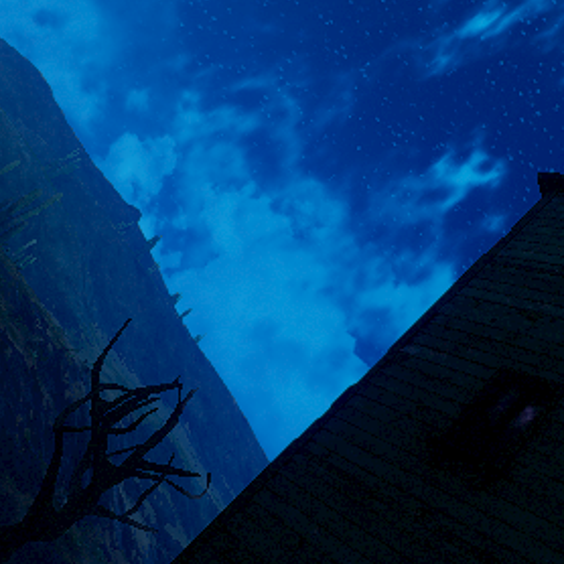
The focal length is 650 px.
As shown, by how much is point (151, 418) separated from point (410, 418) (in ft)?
175

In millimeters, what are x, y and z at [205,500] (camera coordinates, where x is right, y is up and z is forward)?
(-7068, -20983, 62404)

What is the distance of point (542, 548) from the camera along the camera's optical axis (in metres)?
5.50

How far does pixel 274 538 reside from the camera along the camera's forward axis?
22.5 feet

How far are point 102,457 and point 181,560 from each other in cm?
799

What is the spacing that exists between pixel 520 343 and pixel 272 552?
3.77 meters

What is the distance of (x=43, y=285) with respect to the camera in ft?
188

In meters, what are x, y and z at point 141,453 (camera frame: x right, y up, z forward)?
(-3.17, -3.95, 15.05)

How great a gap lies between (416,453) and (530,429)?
1.23 metres

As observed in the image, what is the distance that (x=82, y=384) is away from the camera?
3582 cm

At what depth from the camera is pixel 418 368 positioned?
810 centimetres

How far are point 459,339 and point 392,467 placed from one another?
2099mm

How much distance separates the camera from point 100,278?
80.1 metres

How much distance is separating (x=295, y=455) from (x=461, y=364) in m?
2.31

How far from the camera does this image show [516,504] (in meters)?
5.95

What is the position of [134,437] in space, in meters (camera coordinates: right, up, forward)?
(-11.42, -12.35, 51.95)

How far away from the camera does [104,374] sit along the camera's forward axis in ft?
183

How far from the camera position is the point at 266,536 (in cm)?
690
